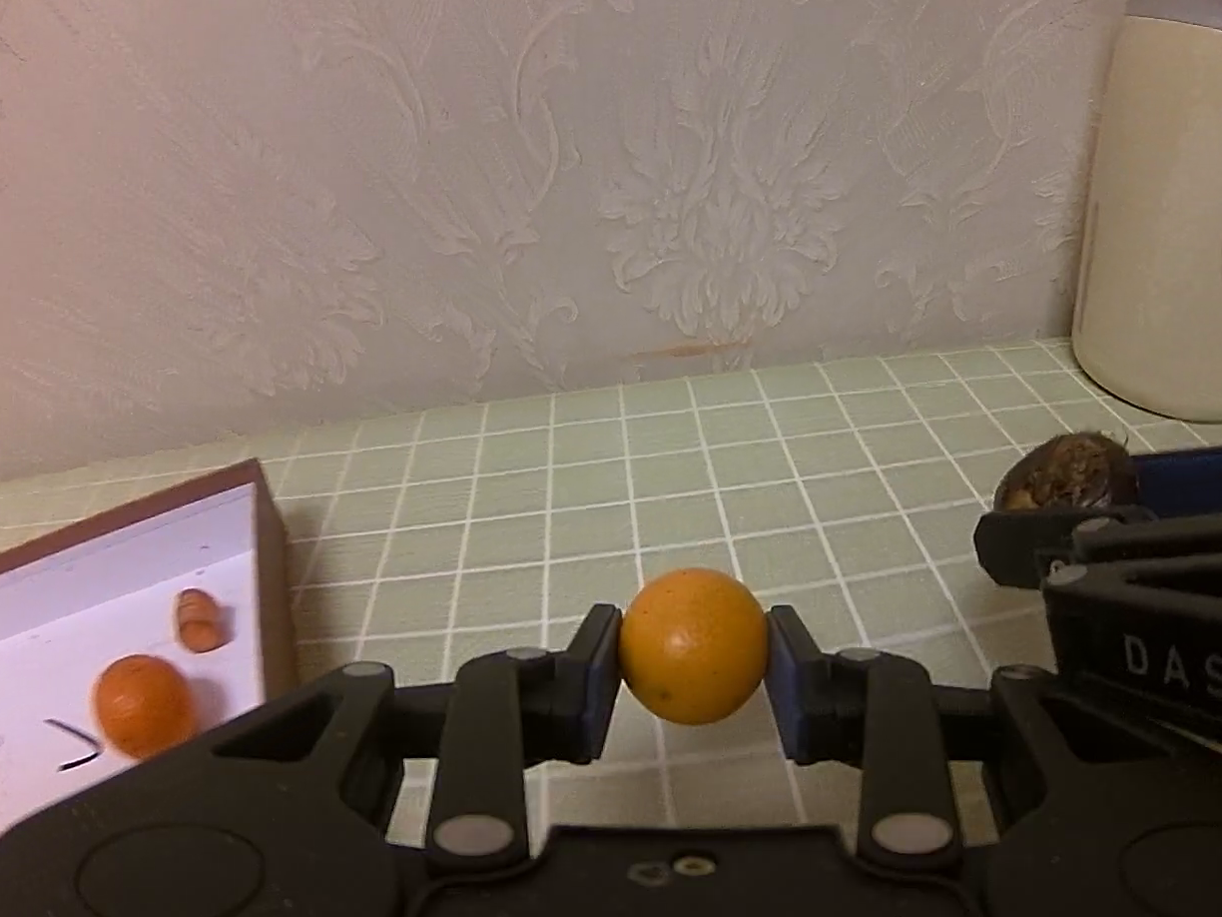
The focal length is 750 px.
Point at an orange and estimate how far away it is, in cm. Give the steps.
Pixel: (692, 645)
Edge pixels: (693, 567), (693, 725)
Apparent size = 725 - 567 = 158 px
Actual size: about 3.1 cm
Depth = focal length * actual size / apparent size = 750 * 3.1 / 158 = 14.7 cm
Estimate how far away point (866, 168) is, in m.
0.40
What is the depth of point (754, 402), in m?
0.39
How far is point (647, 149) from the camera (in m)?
0.38
